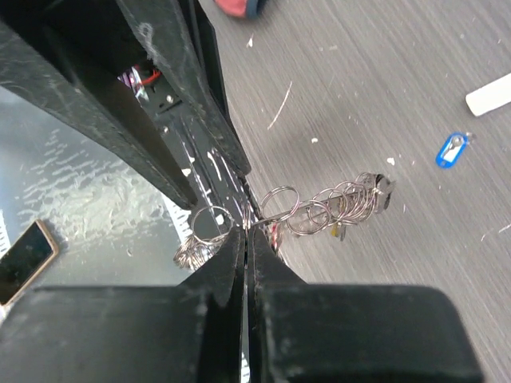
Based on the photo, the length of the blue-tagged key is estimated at 5.0 centimetres.
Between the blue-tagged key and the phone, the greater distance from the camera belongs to the phone.
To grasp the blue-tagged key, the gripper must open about 2.3 centimetres.
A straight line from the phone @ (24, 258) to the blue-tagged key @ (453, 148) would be 71.5 centimetres long.
